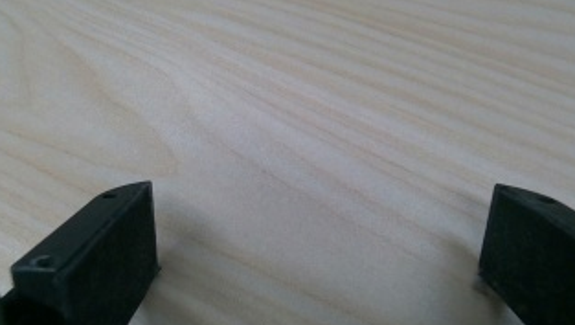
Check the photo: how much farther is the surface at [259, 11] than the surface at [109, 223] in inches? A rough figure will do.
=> ~3 inches
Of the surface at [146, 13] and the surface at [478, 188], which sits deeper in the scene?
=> The surface at [146, 13]
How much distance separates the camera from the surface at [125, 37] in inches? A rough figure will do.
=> ~5 inches
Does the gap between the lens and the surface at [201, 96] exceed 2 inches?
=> Yes
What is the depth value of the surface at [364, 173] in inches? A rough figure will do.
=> ~4 inches
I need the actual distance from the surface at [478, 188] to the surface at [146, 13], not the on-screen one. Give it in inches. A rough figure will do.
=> ~5 inches
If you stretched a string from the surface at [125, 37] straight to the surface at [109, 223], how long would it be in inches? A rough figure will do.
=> ~4 inches
